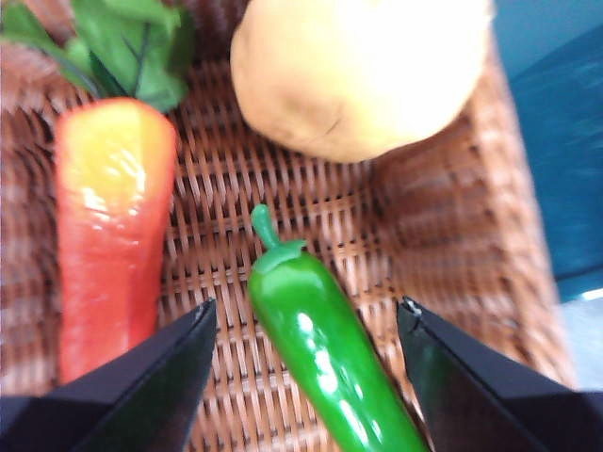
> Suppose a toss meant for the glossy green pepper @ 325,348 hit the orange-red vegetable @ 108,226 instead. Did it go wide to the left or right of the target, as seen by the camera?
left
> Which side of the glossy green pepper @ 325,348 is the inner side, facing the orange-red vegetable @ 108,226, in the image, right or left?
left
> Reading the picture as a north-up map, is the glossy green pepper @ 325,348 further south than the orange-red vegetable @ 108,226?
yes
